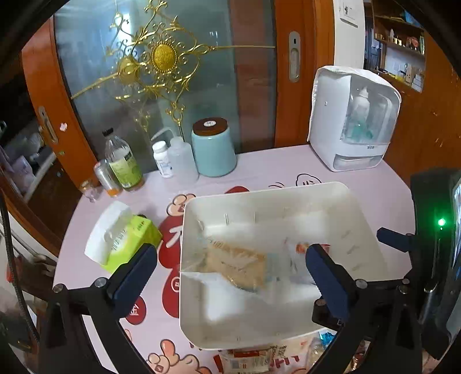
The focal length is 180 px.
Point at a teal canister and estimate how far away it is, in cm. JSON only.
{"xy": [213, 148], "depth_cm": 41.3}
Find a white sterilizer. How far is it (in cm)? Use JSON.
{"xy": [354, 118], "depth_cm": 34.7}
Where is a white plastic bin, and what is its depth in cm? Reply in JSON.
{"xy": [357, 219], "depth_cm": 26.6}
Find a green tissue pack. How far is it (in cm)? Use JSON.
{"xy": [124, 236], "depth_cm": 28.3}
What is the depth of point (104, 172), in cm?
40.3
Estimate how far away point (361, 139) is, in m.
0.37
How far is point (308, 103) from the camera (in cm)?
47.2
